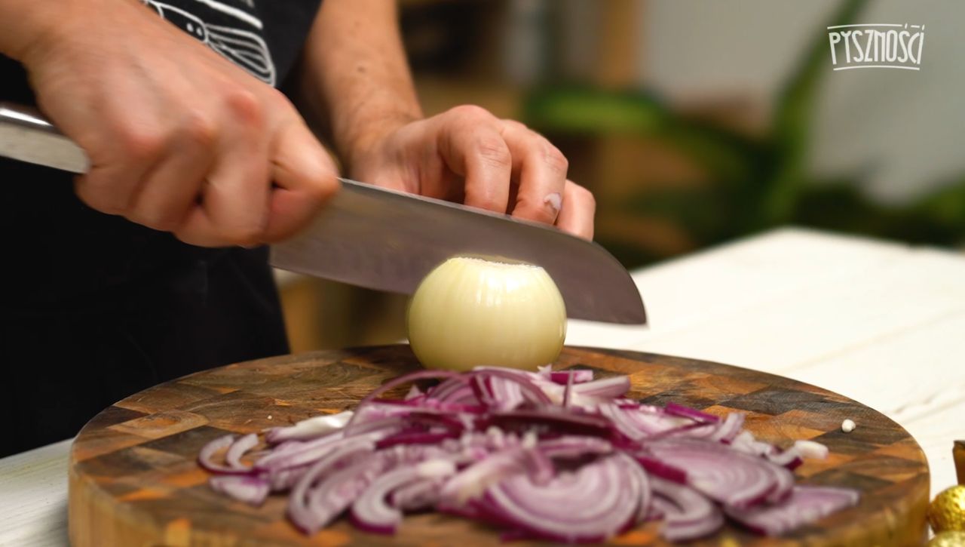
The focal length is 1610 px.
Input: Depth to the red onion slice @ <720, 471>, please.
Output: 65.9 cm
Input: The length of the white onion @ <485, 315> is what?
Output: 7.8 cm
